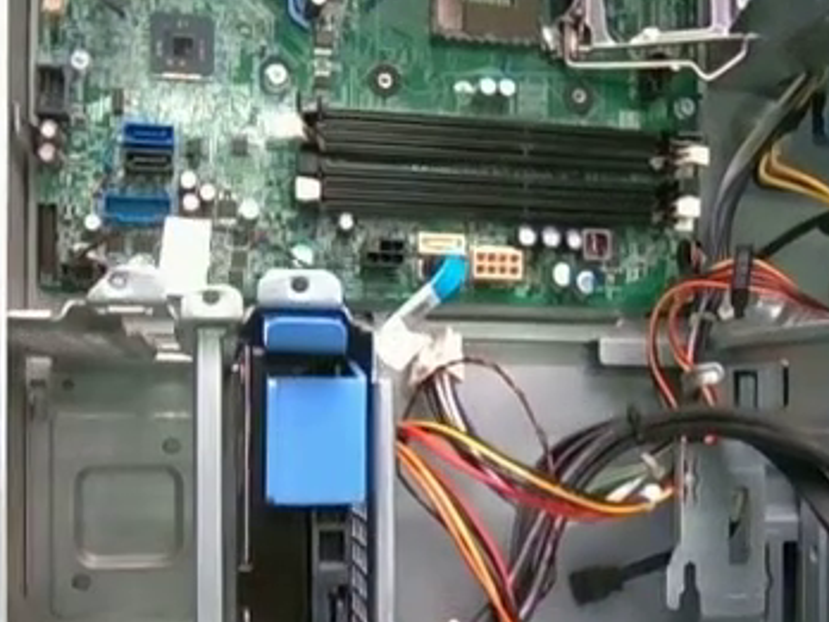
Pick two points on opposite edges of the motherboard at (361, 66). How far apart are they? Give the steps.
Real size: about 23.3 cm
Edges: (36, 66), (682, 66)
Size in pixels = 682 - 36 = 646 px
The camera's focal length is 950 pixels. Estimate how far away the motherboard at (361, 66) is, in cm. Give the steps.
Depth = focal length * real size / size in pixels = 950 * 23.3 / 646 = 34.3 cm
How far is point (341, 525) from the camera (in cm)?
20.4
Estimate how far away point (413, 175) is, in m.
0.343
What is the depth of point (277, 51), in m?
0.339
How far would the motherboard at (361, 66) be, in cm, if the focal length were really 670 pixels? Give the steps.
Depth = focal length * real size / size in pixels = 670 * 23.3 / 646 = 24.2 cm
